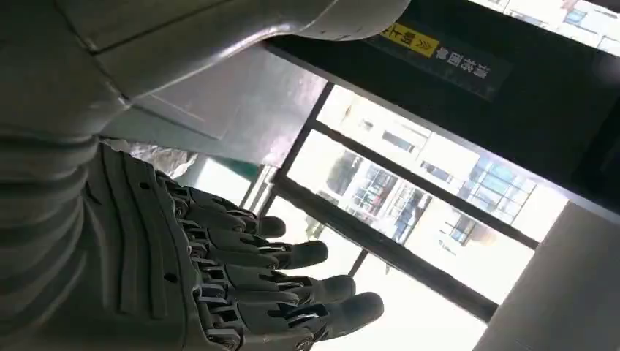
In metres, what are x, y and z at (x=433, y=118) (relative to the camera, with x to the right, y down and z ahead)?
(0.148, -0.072, 0.381)

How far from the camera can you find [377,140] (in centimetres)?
283.8

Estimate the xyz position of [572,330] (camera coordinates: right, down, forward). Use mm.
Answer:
(1706, 1001, 2047)

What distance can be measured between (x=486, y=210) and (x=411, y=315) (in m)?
1.085

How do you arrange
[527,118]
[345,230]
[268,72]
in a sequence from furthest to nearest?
[345,230], [268,72], [527,118]

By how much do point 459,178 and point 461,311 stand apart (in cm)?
110.1

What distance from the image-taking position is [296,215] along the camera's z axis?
9.758 feet

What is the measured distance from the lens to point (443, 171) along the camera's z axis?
2696 millimetres

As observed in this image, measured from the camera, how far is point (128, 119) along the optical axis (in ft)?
1.088

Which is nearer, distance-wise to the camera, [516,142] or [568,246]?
[516,142]

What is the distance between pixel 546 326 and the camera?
6.948 feet

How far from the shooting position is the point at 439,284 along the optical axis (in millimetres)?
2641

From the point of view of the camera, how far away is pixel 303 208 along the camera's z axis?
2937 mm

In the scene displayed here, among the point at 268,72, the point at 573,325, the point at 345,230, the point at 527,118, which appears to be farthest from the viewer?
the point at 345,230

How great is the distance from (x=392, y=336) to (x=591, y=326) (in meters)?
1.364

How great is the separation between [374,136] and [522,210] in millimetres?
1334

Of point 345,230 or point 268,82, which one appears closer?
point 268,82

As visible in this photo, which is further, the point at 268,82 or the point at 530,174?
the point at 268,82

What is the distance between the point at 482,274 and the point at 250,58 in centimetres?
273.5

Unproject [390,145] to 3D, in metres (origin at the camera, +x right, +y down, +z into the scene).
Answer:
(0.704, -0.289, 2.811)

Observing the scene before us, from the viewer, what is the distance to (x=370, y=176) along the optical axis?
2.820 meters

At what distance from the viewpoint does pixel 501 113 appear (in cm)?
36.4

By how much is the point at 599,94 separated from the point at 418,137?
250.4 cm
